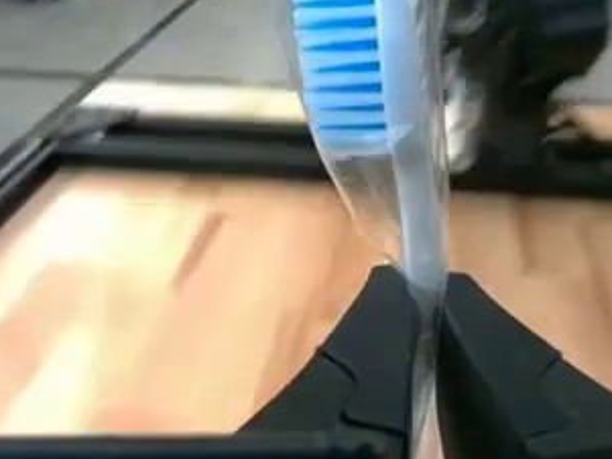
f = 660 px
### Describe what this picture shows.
A black gripper holds a blue and white toothbrush in clear plastic wrapping above a light wooden surface with a black frame.

### Of the two, the plastic-wrapped toothbrush at <362, 17> and pixel <96, 325>, which one is farther back? Return JSON.
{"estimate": "pixel <96, 325>"}

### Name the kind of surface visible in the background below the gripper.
a light wooden surface

### How far off is pixel <373, 86> from whoever took this picture (cm)? Return JSON.
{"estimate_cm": 9.4}

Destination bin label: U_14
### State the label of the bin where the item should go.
U_14

